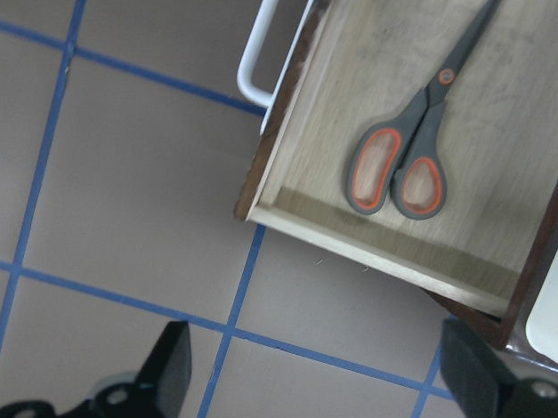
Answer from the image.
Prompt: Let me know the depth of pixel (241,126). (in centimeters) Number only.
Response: 44.3

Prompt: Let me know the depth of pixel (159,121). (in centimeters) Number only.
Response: 44.1

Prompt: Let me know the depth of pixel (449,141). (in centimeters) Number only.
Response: 36.3

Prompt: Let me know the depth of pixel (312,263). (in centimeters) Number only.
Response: 45.7

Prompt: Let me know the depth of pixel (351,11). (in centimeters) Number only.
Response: 35.9

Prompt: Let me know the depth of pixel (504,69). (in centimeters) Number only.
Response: 35.6

